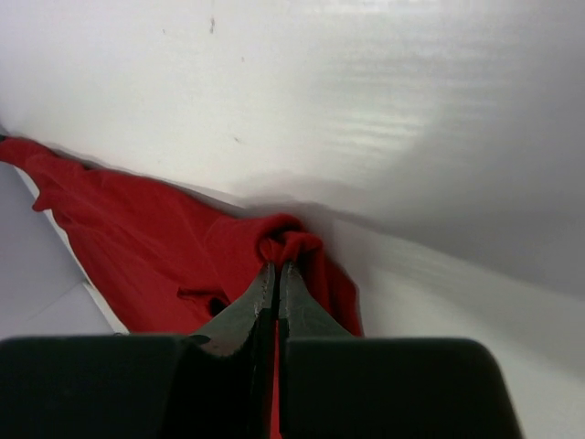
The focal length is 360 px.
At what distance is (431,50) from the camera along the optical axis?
10.1cm

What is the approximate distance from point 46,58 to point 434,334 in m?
0.335

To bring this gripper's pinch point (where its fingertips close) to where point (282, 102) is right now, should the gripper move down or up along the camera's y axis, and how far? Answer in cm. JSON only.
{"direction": "up", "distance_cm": 6.8}

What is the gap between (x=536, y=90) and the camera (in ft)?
0.296

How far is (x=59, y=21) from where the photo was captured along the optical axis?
233mm

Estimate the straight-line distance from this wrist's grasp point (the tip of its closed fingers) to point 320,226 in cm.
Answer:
3.4

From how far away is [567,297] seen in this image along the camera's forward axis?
11.3 cm

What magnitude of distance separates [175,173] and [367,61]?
6.43 inches

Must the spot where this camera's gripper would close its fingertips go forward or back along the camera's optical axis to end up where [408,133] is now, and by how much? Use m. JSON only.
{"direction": "back", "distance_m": 0.030}

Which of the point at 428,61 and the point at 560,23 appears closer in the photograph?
the point at 560,23

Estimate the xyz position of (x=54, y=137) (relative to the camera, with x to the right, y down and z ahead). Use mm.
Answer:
(-255, -90, 379)

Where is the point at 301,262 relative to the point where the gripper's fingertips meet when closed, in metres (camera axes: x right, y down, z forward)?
(0.008, -0.001, 0.017)

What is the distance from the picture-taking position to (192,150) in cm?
21.3

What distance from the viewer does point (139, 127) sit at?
0.240 metres

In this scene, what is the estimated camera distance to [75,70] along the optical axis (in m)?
0.258

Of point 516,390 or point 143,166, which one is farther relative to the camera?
point 143,166

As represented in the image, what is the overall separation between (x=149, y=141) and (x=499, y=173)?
8.31 inches

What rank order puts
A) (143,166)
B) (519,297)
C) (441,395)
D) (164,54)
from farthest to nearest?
(143,166)
(164,54)
(519,297)
(441,395)

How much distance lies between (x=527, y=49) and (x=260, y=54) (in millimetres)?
92

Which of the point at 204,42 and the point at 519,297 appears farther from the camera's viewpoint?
the point at 204,42

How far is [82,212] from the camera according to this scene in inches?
15.43

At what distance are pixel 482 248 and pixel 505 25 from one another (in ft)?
0.227

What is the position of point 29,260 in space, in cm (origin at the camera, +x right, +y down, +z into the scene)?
(-54.4, 7.8, 73.4)

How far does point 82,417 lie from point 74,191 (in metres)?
0.379

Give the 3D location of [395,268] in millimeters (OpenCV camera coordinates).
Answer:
(44, 20, 156)

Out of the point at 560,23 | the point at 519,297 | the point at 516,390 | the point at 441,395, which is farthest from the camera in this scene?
the point at 516,390

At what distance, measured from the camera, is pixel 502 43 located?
89 mm
